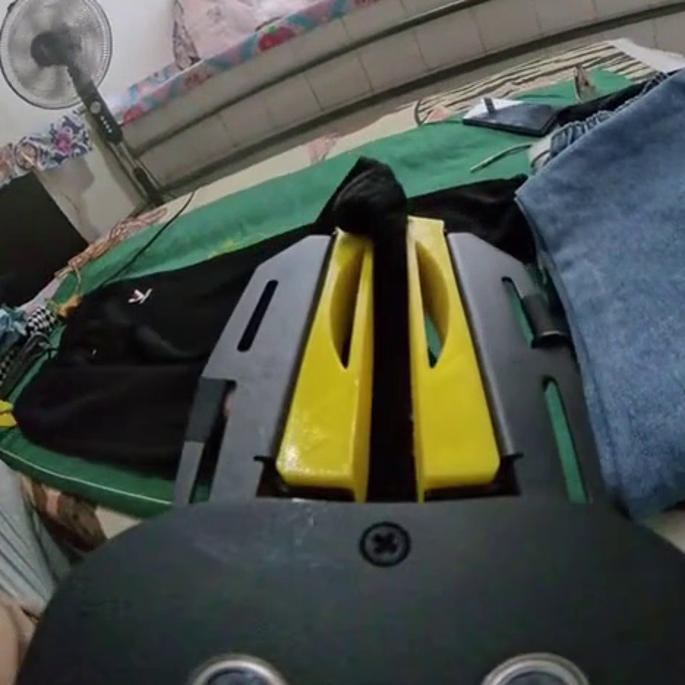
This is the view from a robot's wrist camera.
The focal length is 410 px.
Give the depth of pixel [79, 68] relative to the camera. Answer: 1.24 metres
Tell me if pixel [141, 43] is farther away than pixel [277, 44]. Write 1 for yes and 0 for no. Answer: 1
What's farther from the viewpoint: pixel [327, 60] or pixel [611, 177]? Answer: pixel [327, 60]
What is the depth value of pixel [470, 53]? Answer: 1.24 metres
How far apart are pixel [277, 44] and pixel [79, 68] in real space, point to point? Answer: 0.84 metres
